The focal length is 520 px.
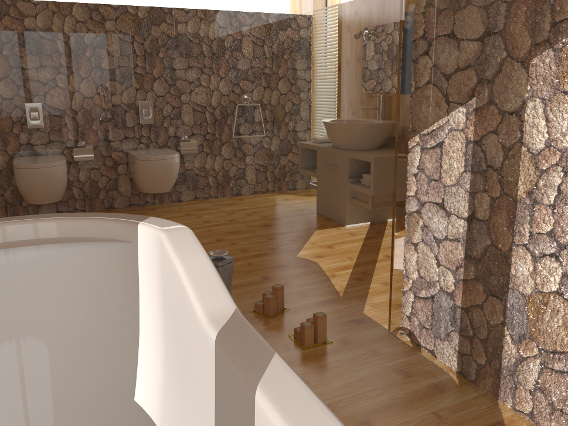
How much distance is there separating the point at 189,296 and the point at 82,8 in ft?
12.5

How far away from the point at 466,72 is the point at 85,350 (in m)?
1.45

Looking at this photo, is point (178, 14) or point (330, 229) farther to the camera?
point (178, 14)

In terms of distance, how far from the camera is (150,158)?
163 inches

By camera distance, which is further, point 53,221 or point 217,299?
point 53,221

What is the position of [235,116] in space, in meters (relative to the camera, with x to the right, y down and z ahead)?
(-0.44, -0.89, 4.77)

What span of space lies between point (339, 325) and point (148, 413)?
112cm

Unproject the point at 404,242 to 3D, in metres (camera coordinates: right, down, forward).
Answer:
(0.49, 0.12, 2.09)

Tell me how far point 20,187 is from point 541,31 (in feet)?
12.0

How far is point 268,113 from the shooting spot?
502 cm

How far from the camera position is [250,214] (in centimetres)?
437

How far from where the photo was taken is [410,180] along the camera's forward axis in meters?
2.02

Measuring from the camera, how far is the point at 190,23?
14.9 feet

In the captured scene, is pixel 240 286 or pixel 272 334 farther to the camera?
pixel 240 286

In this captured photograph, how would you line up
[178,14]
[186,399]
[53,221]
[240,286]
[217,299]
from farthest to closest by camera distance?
1. [178,14]
2. [240,286]
3. [53,221]
4. [186,399]
5. [217,299]

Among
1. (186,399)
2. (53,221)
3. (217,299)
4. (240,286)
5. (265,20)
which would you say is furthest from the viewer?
(265,20)

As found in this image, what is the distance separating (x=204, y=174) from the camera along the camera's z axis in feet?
16.0

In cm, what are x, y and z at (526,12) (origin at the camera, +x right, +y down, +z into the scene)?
(69, -57, 146)

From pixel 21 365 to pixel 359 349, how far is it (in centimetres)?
124

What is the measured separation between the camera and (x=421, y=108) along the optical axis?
1911 millimetres

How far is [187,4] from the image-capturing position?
14.7 ft

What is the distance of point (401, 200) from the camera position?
2.08 meters

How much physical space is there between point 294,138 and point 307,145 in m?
0.85
